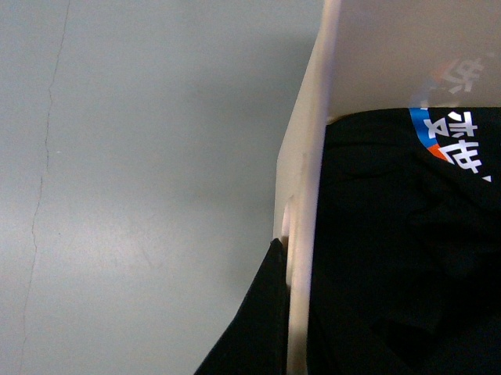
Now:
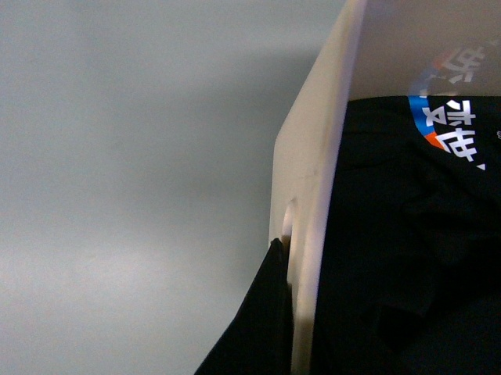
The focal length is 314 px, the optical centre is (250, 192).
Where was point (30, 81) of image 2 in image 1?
[11, 92]
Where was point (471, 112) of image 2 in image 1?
[473, 123]
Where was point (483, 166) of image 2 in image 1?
[489, 178]
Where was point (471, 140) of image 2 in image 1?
[475, 151]
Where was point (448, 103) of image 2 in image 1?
[450, 114]
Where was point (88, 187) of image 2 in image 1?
[74, 204]
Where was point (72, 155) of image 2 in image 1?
[57, 169]
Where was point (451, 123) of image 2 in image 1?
[453, 135]
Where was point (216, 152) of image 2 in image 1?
[208, 166]
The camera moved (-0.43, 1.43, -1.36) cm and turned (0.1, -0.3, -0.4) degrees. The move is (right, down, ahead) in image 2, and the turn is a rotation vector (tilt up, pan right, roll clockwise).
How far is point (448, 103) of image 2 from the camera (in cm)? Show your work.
Match in image 1: (450, 114)
Lens distortion: small
Without the rotation = (450, 114) rotated by (-0.1, 0.3, 0.4) degrees = (453, 116)
Parallax in y = 116 - 103 = 13 px
Pixels from centre = 116 - 192 = -76 px
Depth = (focal length · move down - pixels from centre · move ahead) / parallax = (314 · 1.43 - (-76) · (-1.36)) / 13 = (449.02 - 103.36) / 13 = 345.66 / 13 = 26.6 cm
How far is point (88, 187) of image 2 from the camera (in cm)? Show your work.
Match in image 1: (74, 204)
Lens distortion: small
Without the rotation = (74, 204) rotated by (-0.1, 0.3, 0.4) degrees = (76, 203)
Parallax in y = 203 - 187 = 16 px
Pixels from centre = 203 - 192 = 11 px
Depth = (focal length · move down - pixels from centre · move ahead) / parallax = (314 · 1.43 - 11 · (-1.36)) / 16 = (449.02 - (-14.96)) / 16 = 463.98 / 16 = 29.0 cm
